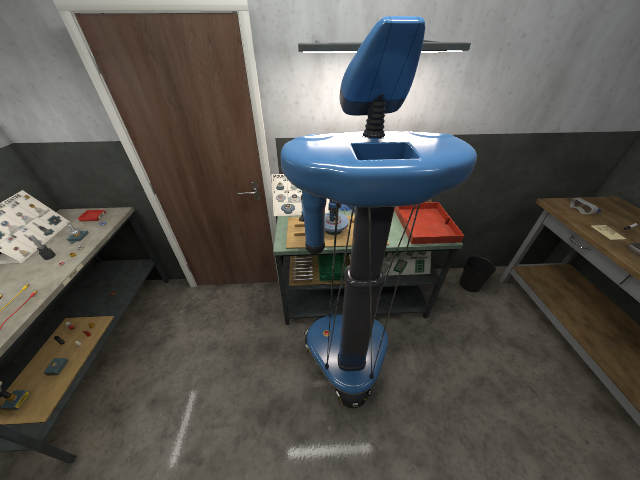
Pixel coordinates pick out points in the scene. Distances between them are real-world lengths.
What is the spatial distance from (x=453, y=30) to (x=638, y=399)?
2.387 metres

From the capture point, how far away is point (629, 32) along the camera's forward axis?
151.1 centimetres

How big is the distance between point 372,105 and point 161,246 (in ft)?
7.278

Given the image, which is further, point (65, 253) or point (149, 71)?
point (65, 253)

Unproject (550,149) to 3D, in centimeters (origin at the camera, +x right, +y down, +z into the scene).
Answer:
(171.1, -67.2, 193.5)

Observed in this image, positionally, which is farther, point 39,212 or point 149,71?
point 39,212

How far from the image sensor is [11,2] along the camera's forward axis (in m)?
1.302

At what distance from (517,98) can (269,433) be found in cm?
265.8

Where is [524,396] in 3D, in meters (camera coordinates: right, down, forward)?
(1.383, 1.058, 1.762)

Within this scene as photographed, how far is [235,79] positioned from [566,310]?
9.280ft

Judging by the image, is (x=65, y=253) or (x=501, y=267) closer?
(x=65, y=253)

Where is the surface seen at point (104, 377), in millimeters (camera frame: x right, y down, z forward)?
(-1542, 984, 1864)

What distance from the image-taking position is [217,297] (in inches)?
95.05

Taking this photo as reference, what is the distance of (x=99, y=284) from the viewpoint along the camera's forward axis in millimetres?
2147

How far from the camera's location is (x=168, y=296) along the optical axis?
2424 millimetres

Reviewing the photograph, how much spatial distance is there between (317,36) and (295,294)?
1.843 m

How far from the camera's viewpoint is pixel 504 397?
5.768ft

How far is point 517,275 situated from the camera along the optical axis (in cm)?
233.9

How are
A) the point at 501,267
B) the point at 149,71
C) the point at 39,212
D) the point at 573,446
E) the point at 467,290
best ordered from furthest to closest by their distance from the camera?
the point at 501,267
the point at 467,290
the point at 39,212
the point at 573,446
the point at 149,71

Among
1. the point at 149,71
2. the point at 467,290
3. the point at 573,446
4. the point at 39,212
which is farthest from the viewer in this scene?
the point at 467,290

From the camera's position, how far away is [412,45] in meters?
0.709

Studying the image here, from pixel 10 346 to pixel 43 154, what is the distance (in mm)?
1291

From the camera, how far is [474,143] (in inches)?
73.87
